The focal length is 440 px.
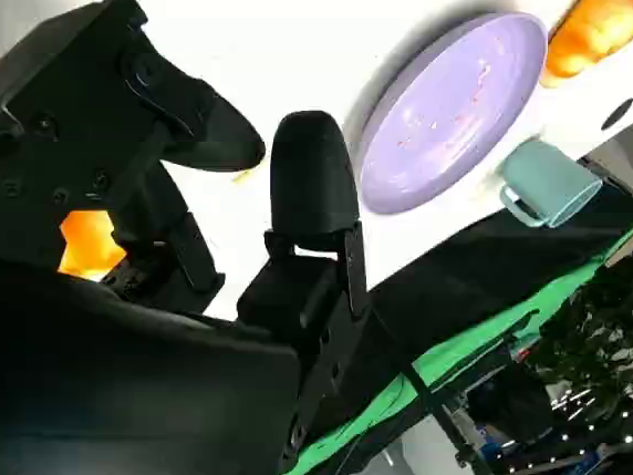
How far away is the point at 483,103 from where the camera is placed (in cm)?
40.2

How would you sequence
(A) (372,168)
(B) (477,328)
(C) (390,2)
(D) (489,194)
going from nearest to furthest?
(C) (390,2)
(A) (372,168)
(D) (489,194)
(B) (477,328)

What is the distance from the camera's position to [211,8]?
0.206 metres

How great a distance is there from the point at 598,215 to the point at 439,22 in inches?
34.66

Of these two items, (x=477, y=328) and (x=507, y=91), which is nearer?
(x=507, y=91)

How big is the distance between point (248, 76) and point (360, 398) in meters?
0.699

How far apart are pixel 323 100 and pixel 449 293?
27.89 inches

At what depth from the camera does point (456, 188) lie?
1.742 feet

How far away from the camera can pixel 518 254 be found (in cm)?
94.6

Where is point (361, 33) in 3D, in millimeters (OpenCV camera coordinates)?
(27, -125, 269)

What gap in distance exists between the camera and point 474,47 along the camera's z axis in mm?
334

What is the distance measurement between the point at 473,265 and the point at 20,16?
90.8 centimetres

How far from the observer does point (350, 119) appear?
12.60 inches

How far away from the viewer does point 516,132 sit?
1.667 feet

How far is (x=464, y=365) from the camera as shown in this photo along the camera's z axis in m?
1.087

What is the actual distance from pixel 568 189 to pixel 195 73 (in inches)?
17.85

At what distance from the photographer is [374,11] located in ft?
0.860

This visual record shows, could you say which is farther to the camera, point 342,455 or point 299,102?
point 342,455

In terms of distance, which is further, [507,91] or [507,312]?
[507,312]

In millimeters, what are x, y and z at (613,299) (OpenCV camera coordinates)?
(2122, 445, 3094)

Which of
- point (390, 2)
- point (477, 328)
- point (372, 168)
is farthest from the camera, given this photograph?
point (477, 328)

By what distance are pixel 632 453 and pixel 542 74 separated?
579.6 cm

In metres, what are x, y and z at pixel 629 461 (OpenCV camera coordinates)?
(3.356, 2.409, 4.594)
